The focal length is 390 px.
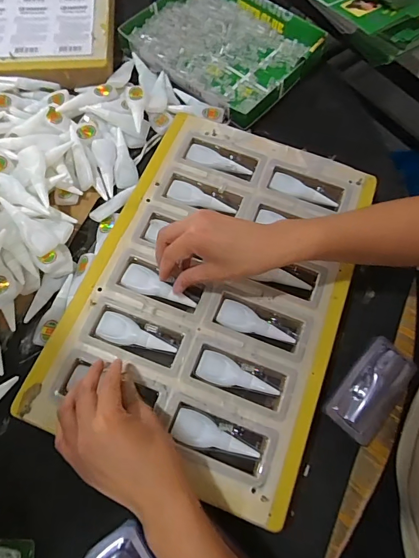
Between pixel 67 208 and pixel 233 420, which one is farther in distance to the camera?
pixel 67 208

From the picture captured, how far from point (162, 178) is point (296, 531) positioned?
0.411 m

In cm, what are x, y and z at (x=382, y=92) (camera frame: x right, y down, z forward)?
(27.0, -29.1, 60.8)

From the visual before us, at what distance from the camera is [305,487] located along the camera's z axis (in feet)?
1.302

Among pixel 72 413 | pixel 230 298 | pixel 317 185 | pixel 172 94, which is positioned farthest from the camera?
pixel 172 94

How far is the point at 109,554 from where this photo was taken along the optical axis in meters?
0.345

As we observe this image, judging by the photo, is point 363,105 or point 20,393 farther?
point 363,105

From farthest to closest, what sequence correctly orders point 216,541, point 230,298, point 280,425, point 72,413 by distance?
point 230,298, point 280,425, point 72,413, point 216,541

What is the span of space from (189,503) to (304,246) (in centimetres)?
24.0

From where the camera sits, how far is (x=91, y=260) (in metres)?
0.458

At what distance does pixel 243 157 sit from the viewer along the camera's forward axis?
1.658 feet

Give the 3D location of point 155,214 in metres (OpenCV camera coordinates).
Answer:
(-0.064, -0.077, 0.467)

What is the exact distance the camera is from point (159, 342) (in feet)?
1.357

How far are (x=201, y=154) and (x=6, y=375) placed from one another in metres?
0.346

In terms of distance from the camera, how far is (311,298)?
0.430 m

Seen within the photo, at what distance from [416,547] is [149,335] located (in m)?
0.326

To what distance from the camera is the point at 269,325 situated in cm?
42.1

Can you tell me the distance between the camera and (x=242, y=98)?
585 mm

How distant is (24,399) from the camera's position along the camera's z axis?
0.379m

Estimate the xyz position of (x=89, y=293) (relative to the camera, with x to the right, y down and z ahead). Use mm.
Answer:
(-130, 16, 425)

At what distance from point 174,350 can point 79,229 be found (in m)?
0.204

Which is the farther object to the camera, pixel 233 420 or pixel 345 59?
pixel 345 59

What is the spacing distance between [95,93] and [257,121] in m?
0.230
